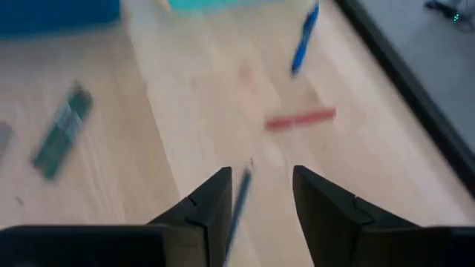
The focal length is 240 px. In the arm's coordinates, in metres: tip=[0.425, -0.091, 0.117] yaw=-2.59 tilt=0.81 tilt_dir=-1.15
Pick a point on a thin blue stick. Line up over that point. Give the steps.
Thin blue stick: pixel (240, 201)
Where the gripper would land: (231, 212)
Offset right in the picture ≈ 0.008 m
Offset up in the picture ≈ 0.009 m
Picture right, in the arm's axes = (cos(yaw), sin(yaw)) = (cos(-2.59), sin(-2.59)) = (-0.852, -0.524)
Picture up, in the arm's axes = (-sin(yaw), cos(yaw)) = (0.524, -0.852)
Move = offset right × picture right + offset up × picture up = 0.008 × (-0.852, -0.524) + 0.009 × (0.524, -0.852) = (-0.002, -0.012) m
New position = tip + move = (0.425, -0.091) + (-0.002, -0.012) = (0.423, -0.103) m
Distance to move = √((-0.002)² + (-0.012)²) = 0.012 m
Lined up before moving (within 0.02 m)? 0.012 < 0.02, so yes
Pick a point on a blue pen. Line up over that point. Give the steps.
Blue pen: pixel (304, 37)
Where the gripper would land: (231, 212)
Offset right in the picture ≈ 0.095 m
Offset up in the picture ≈ 0.225 m
Picture right, in the arm's axes = (cos(yaw), sin(yaw)) = (cos(-2.59), sin(-2.59)) = (-0.852, -0.524)
Picture up, in the arm's axes = (-sin(yaw), cos(yaw)) = (0.524, -0.852)
Move = offset right × picture right + offset up × picture up = 0.095 × (-0.852, -0.524) + 0.225 × (0.524, -0.852) = (0.037, -0.241) m
New position = tip + move = (0.425, -0.091) + (0.037, -0.241) = (0.462, -0.332) m
Distance to move = √(0.037² + (-0.241)²) = 0.244 m
Lined up before moving (within 0.02 m)? 0.244 ≥ 0.02, so no
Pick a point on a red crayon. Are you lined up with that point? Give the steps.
Red crayon: pixel (300, 119)
Where the gripper would land: (231, 212)
Offset right in the picture ≈ 0.078 m
Offset up in the picture ≈ 0.101 m
Picture right, in the arm's axes = (cos(yaw), sin(yaw)) = (cos(-2.59), sin(-2.59)) = (-0.852, -0.524)
Picture up, in the arm's axes = (-sin(yaw), cos(yaw)) = (0.524, -0.852)
Move = offset right × picture right + offset up × picture up = 0.078 × (-0.852, -0.524) + 0.101 × (0.524, -0.852) = (-0.014, -0.127) m
New position = tip + move = (0.425, -0.091) + (-0.014, -0.127) = (0.411, -0.218) m
Distance to move = √((-0.014)² + (-0.127)²) = 0.128 m
Lined up (within 0.02 m)? 0.128 ≥ 0.02, so no
